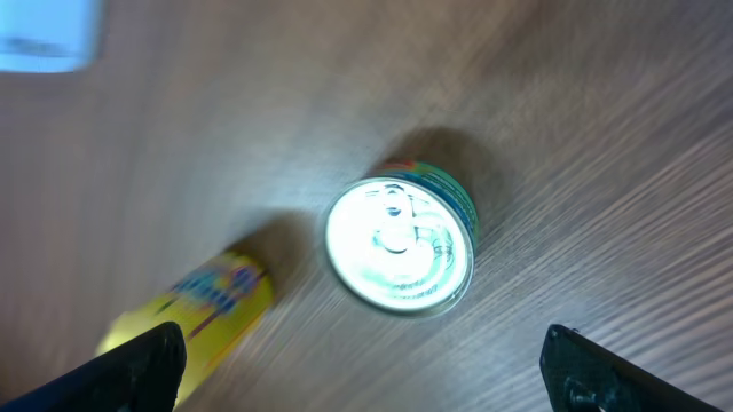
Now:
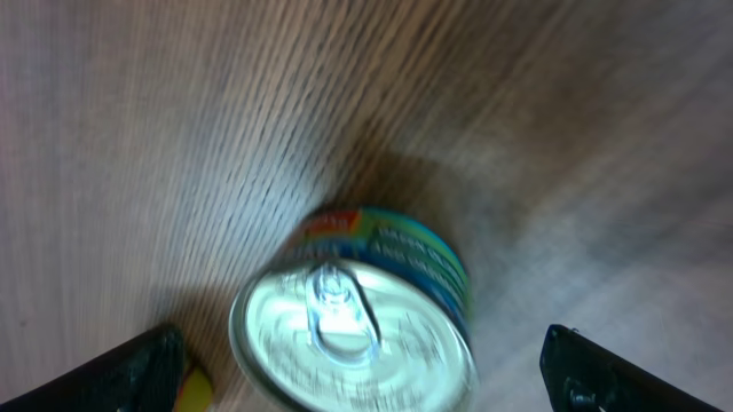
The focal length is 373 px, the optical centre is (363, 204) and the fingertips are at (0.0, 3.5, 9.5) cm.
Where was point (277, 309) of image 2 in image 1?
[355, 212]
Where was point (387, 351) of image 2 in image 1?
[421, 248]
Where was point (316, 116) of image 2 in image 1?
[399, 99]
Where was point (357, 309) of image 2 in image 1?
[407, 215]
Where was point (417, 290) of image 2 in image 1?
[447, 205]
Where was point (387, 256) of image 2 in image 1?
[432, 184]
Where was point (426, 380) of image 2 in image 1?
[440, 274]
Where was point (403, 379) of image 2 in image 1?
[426, 272]
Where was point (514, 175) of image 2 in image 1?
[517, 152]
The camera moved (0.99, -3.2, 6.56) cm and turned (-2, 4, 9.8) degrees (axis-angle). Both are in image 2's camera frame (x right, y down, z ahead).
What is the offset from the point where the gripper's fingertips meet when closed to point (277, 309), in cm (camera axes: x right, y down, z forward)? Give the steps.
In image 1: (355, 212)
Lens distortion: small
Without the rotation = (355, 212) rotated by (2, -4, -9.8) degrees = (329, 203)
Parallax in y = 203 − 309 = -106 px
Pixels from centre = 203 − 204 = -1 px
Depth = (focal length × move down − pixels from centre × move ahead) / parallax = (373 × (-3.2) − (-1) × 6.56) / (-106) = (-1193.6 − (-6.56)) / (-106) = -1187.04 / (-106) = 11.2 cm
Right of the camera = (x − centre x) × depth / focal length = (277 − 363) × 11.2 / 373 = -2.6 cm
Down from the camera = (y − centre y) × depth / focal length = (309 − 204) × 11.2 / 373 = 3.2 cm
From the fingertips = (right, down, depth) − fingertips = (-2.6, 3.2, 11.2) − (0.0, 3.5, 9.5) = (-2.6, -0.3, 1.7) cm
Would the fingertips close on that exact spot? no
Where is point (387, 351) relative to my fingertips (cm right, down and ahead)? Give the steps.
In image 1: (421, 248)
Lens distortion: small
Without the rotation = (421, 248) rotated by (2, -4, -9.8) degrees = (400, 226)
Parallax in y = 226 − 351 = -125 px
Pixels from centre = 226 − 204 = 22 px
Depth = (focal length × move down − pixels from centre × move ahead) / parallax = (373 × (-3.2) − 22 × 6.56) / (-125) = (-1193.6 − 144.32) / (-125) = -1337.92 / (-125) = 10.7 cm
Right of the camera = (x − centre x) × depth / focal length = (387 − 363) × 10.7 / 373 = 0.7 cm
Down from the camera = (y − centre y) × depth / focal length = (351 − 204) × 10.7 / 373 = 4.2 cm
From the fingertips = (right, down, depth) − fingertips = (0.7, 4.2, 10.7) − (0.0, 3.5, 9.5) = (0.7, 0.7, 1.2) cm
Would the fingertips close on that exact spot? maybe
